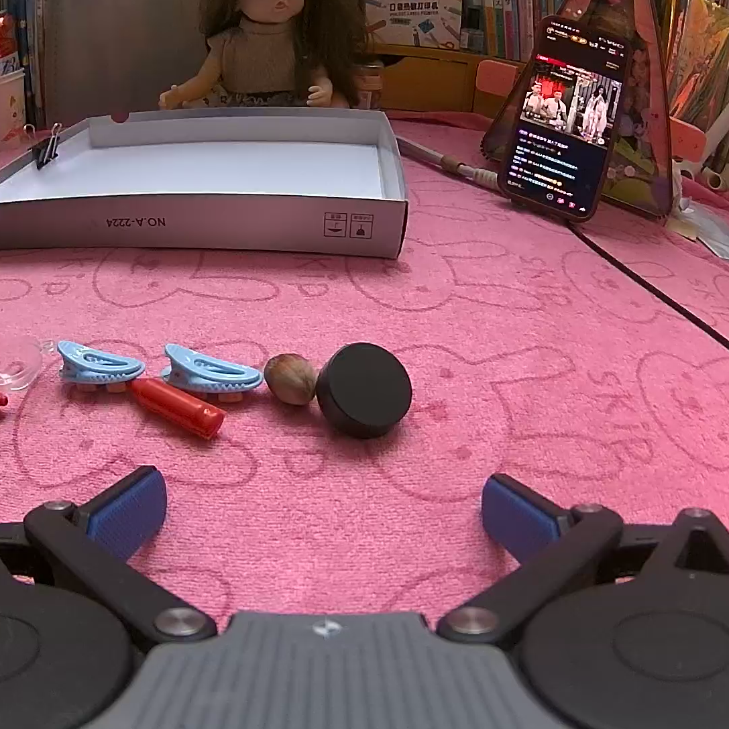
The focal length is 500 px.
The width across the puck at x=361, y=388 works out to 1.3 inches.
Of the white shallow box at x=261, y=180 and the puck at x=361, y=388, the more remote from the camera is the white shallow box.
